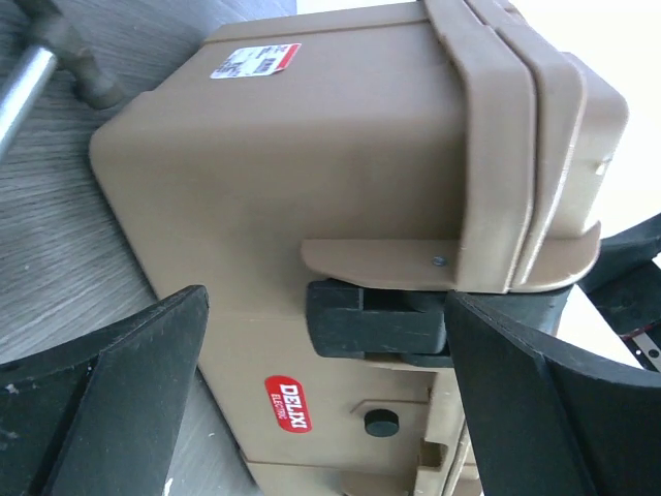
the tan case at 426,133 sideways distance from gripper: Right by 1.3 in
